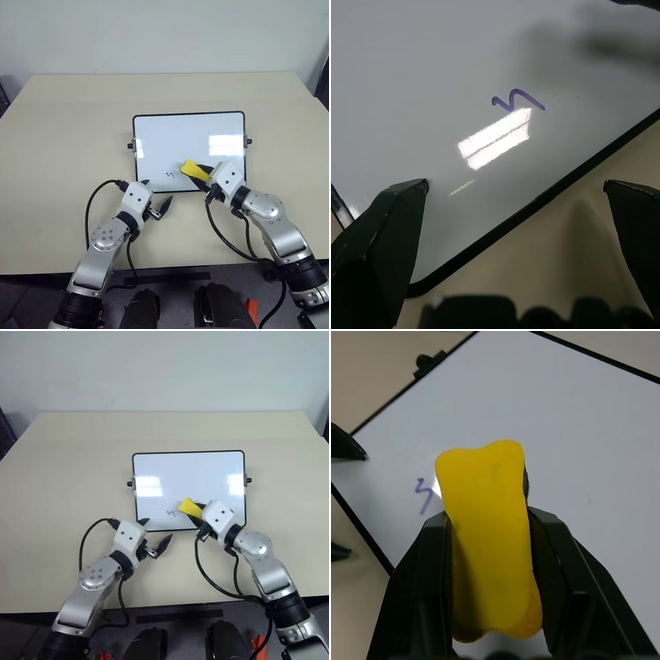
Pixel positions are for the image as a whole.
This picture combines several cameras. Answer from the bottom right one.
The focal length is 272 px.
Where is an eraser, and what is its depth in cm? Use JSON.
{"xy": [486, 537], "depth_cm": 8.7}
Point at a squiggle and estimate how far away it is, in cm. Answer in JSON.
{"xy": [430, 496], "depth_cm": 16.0}
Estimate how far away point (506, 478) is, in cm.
9.5
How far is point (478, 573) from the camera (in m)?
0.09
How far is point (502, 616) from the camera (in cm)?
8.1
